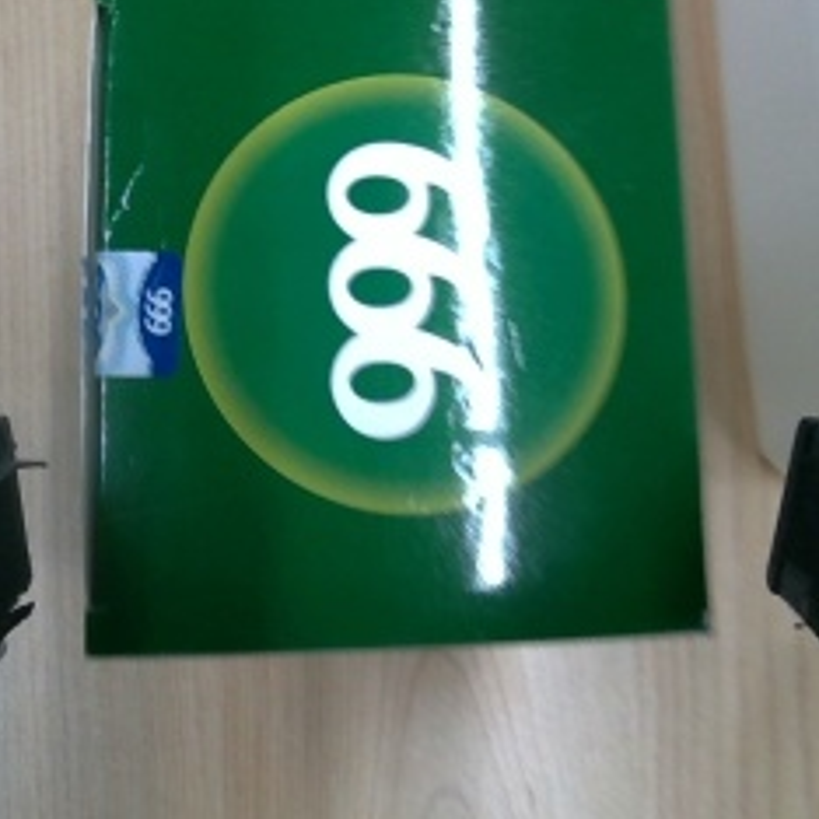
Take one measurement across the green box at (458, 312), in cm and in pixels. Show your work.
Real size ≈ 7.4 cm
Endpoints: (89, 317), (687, 310)
Size in pixels = √((687 − 89)² + (317 − 310)²) = 598 px
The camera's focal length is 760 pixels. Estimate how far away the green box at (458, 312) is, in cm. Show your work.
Distance from the camera = focal length × real size / size in pixels = 760 × 7.4 / 598 = 9.4 cm
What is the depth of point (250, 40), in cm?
9.5
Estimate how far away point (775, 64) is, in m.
0.184
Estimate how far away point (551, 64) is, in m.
0.097
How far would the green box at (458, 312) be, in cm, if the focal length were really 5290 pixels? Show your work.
Distance from the camera = focal length × real size / size in pixels = 5290 × 7.4 / 598 = 65.5 cm
